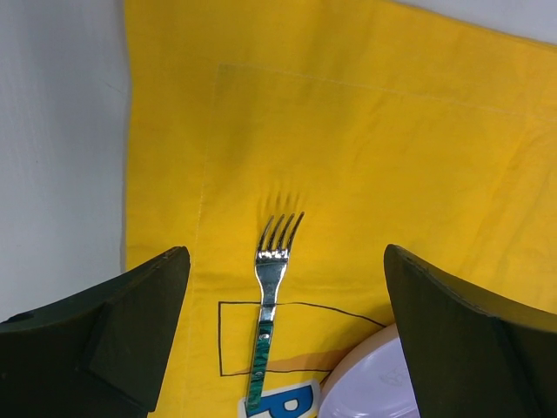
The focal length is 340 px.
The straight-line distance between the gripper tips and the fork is 8.6 cm.
